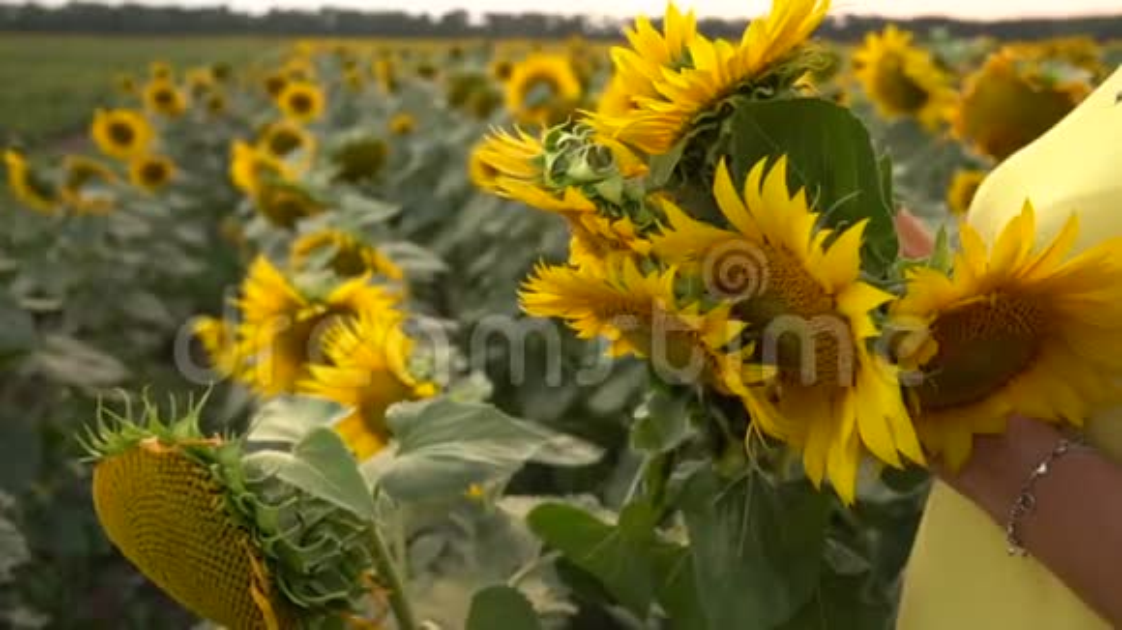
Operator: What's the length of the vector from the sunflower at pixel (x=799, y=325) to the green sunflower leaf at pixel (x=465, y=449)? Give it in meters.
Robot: 0.354
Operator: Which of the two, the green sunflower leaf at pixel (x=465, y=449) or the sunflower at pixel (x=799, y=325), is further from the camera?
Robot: green sunflower leaf
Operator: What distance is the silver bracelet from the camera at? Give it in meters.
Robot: 1.184
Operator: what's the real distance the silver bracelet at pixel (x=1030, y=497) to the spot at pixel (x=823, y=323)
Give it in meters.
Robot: 0.161
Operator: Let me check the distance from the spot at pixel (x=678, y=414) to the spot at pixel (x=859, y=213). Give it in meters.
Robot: 0.156
